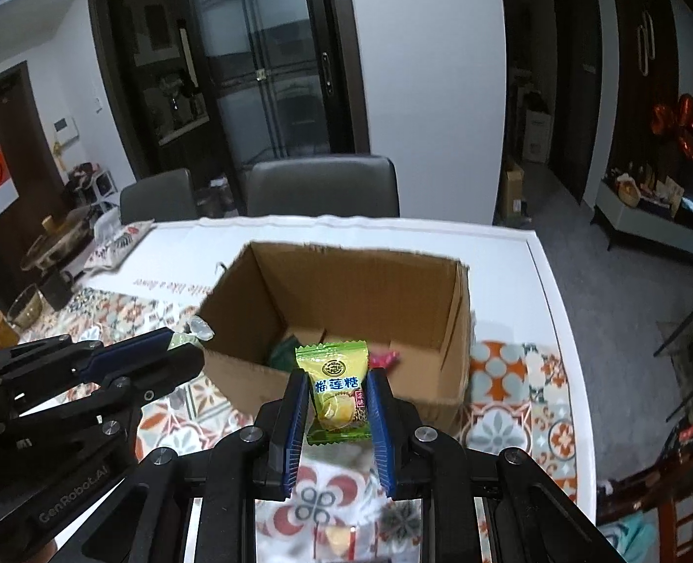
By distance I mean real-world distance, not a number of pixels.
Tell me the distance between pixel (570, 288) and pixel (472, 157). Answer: about 93.1 cm
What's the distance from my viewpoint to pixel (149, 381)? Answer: about 10.2 cm
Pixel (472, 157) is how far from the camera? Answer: about 117.6 cm
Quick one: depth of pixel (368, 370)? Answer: about 11.7 cm
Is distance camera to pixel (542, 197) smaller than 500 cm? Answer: yep
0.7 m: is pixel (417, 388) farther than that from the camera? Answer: nope
